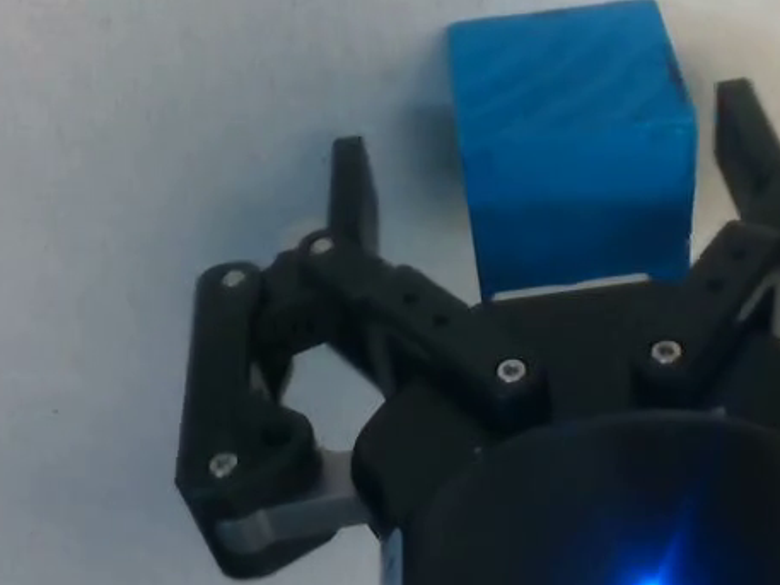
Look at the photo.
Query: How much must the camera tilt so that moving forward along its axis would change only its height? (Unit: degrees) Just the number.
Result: 45
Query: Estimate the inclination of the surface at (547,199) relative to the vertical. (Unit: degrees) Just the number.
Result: 86
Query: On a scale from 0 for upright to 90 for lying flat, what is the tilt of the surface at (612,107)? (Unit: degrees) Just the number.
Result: 3
